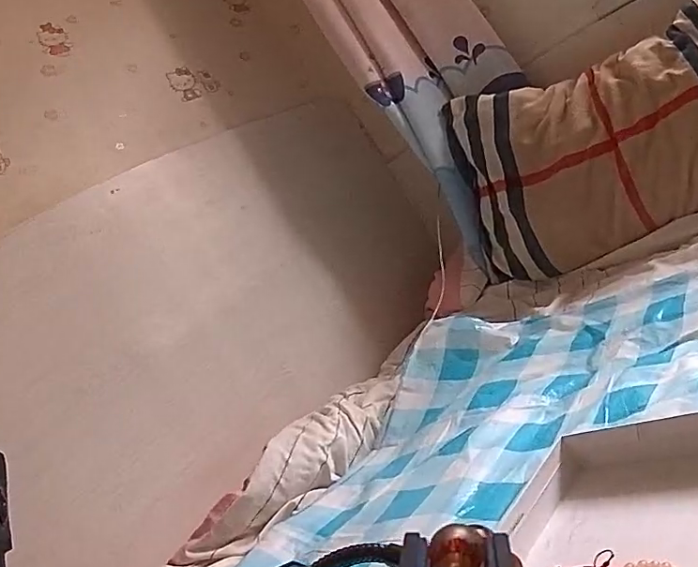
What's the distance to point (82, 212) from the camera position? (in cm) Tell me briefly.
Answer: Point (82, 212) is at a depth of 98.4 centimetres.
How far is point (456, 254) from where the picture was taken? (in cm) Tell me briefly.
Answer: Point (456, 254) has a depth from the camera of 120.3 centimetres.
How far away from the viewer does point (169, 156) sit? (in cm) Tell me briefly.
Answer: The distance between the lens and point (169, 156) is 113.1 centimetres.
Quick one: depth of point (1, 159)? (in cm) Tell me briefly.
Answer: The distance from the camera to point (1, 159) is 92.4 centimetres.
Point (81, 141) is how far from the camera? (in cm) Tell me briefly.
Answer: The camera's distance to point (81, 141) comes out to 103.3 centimetres.
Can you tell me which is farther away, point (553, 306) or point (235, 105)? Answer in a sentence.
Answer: In terms of distance to the camera, between point (553, 306) and point (235, 105) the larger belongs to point (235, 105).
